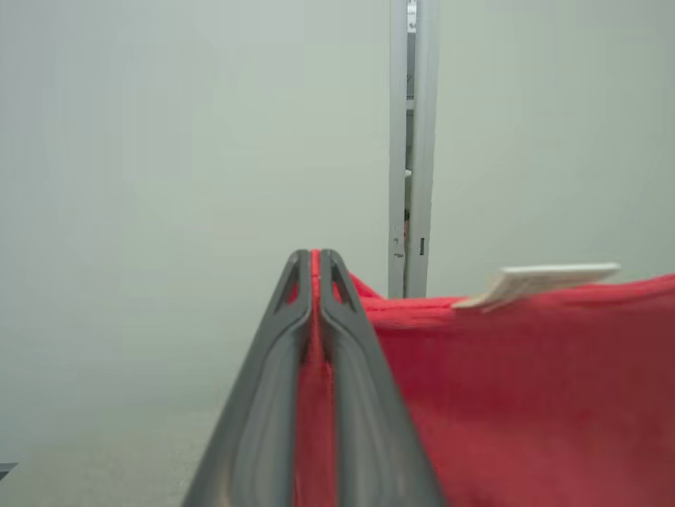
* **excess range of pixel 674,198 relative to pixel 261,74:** 220 millimeters
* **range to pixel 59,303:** 570 millimeters
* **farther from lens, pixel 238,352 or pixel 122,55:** Pixel 238,352
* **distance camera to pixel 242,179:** 580 millimeters
